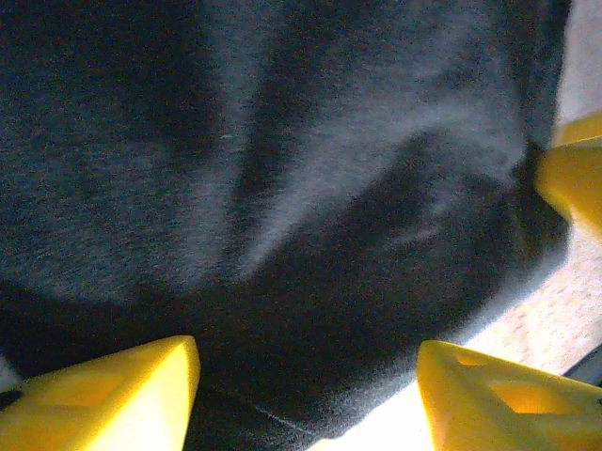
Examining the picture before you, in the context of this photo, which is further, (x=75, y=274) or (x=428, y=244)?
(x=428, y=244)

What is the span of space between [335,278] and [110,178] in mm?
70

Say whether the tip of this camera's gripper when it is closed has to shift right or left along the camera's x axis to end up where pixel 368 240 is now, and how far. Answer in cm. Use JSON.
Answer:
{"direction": "right", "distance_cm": 2.1}

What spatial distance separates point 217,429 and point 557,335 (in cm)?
20.6

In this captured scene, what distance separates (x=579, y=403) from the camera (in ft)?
0.201

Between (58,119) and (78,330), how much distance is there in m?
0.047

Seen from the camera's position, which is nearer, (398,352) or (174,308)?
(174,308)

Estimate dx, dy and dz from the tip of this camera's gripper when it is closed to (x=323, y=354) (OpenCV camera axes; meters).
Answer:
(0.006, 0.007, 0.024)

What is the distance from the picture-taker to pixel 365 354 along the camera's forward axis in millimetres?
125

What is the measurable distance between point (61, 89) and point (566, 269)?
248 mm

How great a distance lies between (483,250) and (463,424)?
0.321 feet

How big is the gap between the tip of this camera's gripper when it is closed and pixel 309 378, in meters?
0.025

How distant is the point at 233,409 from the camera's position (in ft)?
0.349

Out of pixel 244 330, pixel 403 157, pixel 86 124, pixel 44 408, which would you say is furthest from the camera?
pixel 403 157

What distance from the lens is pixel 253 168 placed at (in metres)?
0.097

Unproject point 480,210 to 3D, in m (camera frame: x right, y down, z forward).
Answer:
(0.072, -0.006, 0.146)

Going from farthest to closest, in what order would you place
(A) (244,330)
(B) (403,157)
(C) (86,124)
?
1. (B) (403,157)
2. (A) (244,330)
3. (C) (86,124)

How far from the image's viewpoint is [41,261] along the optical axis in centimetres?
7.8

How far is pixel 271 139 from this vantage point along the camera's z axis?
0.320 ft

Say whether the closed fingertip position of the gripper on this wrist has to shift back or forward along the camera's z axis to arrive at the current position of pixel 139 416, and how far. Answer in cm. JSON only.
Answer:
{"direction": "back", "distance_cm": 2.9}

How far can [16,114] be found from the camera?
0.245 feet

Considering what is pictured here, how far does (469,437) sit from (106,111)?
9.9cm

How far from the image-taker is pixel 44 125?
0.077 metres

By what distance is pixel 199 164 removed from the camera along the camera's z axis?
9.0 centimetres

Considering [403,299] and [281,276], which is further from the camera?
[403,299]

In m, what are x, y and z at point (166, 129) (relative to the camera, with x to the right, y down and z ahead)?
(-0.032, -0.023, 0.087)

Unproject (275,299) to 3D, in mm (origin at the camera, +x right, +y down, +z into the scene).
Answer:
(-8, 22, 107)
